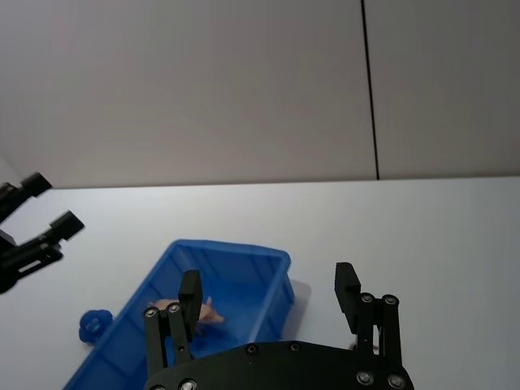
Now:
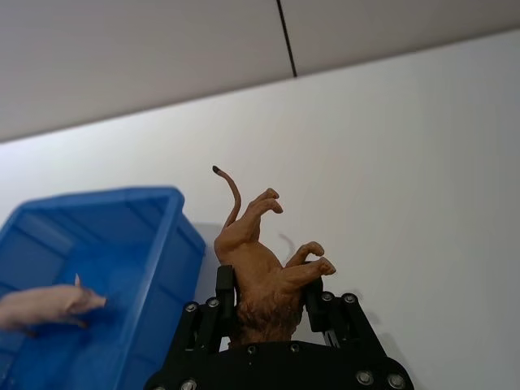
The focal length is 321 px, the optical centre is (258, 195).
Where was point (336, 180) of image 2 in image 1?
[401, 269]
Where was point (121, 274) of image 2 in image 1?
[230, 304]
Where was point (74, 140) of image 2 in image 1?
[200, 195]
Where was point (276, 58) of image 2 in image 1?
[366, 163]
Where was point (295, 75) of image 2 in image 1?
[378, 178]
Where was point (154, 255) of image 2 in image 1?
[270, 296]
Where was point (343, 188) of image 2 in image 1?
[405, 277]
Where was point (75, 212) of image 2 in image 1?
[211, 254]
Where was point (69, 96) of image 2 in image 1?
[204, 163]
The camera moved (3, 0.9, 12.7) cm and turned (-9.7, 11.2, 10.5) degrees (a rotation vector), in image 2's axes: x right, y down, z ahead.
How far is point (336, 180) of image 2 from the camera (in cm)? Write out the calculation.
Match in image 1: (401, 269)
Lens distortion: small
With the camera's turn undone = (401, 269) rotated by (9.7, -11.2, -10.5) degrees = (335, 191)
Disparity in y = 191 − 180 = 11 px
Pixels from centre = 191 − 195 = -4 px
Depth = (focal length × move down − pixels from centre × move ahead) ÷ disparity = (321 × 0.9 − (-4) × 12.7) ÷ 11 = (288.9 − (-50.8)) ÷ 11 = 339.7 ÷ 11 = 30.9 cm
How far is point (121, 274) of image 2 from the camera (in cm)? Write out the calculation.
Match in image 1: (230, 304)
Lens distortion: small
With the camera's turn undone = (230, 304) rotated by (9.7, -11.2, -10.5) degrees = (183, 258)
Disparity in x = 183 − 121 = 62 px
Pixels from centre = 183 − 258 = -75 px
Depth = (focal length × move right − pixels from centre × move ahead) ÷ disparity = (321 × 3 − (-75) × 12.7) ÷ 62 = (963 − (-952.5)) ÷ 62 = 1915.5 ÷ 62 = 30.9 cm
